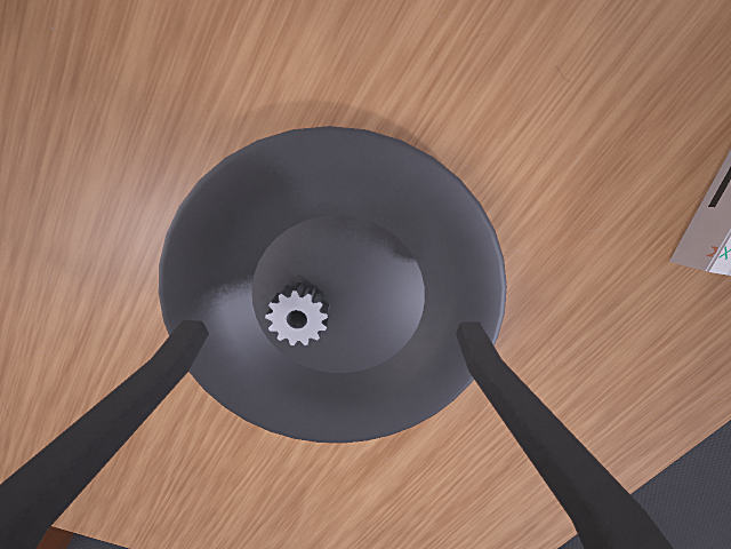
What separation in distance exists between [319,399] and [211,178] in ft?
0.467

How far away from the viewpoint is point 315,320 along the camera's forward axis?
0.498 feet

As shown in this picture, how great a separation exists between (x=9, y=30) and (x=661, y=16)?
0.969 ft

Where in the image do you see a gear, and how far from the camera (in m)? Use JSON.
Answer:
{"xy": [295, 323], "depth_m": 0.158}

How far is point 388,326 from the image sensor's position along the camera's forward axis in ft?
0.559

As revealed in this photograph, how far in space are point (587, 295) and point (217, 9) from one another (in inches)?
9.87

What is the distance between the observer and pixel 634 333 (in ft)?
0.603

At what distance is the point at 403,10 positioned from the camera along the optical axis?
0.400 feet

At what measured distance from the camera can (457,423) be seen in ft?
0.671

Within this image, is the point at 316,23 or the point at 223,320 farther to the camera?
the point at 223,320

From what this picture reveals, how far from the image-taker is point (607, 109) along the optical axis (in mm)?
138

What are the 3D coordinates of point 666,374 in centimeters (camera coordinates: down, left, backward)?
(7.3, -21.9, -19.7)

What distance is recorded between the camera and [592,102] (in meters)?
0.137

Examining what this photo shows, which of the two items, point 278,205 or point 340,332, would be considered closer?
point 278,205

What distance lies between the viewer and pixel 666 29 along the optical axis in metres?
0.128

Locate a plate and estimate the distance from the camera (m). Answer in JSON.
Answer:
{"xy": [355, 251], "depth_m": 0.153}

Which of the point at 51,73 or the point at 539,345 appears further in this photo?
the point at 539,345

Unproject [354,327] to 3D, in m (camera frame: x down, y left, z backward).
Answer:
(0.033, 0.007, -0.170)

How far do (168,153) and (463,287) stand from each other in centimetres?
17.0
